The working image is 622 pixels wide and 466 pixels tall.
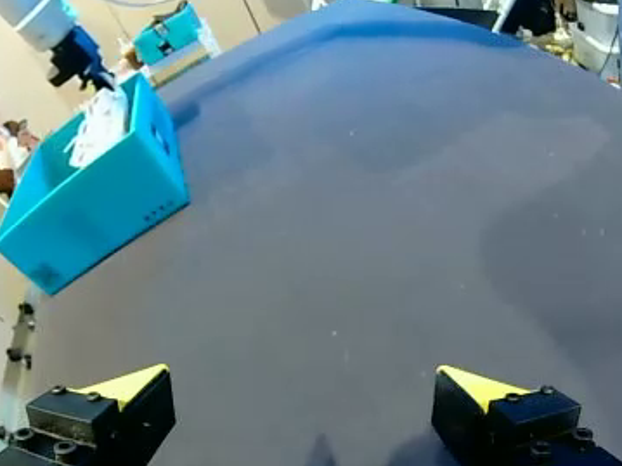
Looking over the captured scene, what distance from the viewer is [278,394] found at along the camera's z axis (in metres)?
0.288

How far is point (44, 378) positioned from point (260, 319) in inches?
13.68

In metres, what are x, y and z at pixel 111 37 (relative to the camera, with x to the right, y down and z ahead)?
(-1.342, -1.328, 1.955)

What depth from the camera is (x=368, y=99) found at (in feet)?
1.756

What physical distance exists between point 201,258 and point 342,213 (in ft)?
0.576

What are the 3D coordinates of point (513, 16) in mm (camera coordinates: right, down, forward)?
(1372, -1458, 1875)

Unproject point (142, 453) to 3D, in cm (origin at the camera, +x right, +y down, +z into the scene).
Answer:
(-4.6, 6.0, 7.9)

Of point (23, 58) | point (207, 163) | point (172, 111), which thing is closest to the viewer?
point (207, 163)

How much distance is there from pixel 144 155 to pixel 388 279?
33.8cm

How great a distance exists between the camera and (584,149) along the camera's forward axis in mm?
336

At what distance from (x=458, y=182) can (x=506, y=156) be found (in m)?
0.073

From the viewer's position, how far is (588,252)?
0.875 ft

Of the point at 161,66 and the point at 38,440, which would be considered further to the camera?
the point at 161,66

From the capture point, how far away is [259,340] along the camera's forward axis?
330mm

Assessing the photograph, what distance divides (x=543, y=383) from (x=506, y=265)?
11.2 cm

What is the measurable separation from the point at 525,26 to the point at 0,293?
3.861 m

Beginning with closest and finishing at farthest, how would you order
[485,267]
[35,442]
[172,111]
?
1. [35,442]
2. [485,267]
3. [172,111]

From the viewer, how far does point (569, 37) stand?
184.0 centimetres

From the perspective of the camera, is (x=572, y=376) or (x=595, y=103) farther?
(x=595, y=103)

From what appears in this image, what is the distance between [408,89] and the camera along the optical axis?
0.521m

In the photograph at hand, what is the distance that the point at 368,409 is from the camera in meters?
0.257

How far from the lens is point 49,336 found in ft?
1.417

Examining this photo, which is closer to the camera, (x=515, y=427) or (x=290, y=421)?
(x=515, y=427)
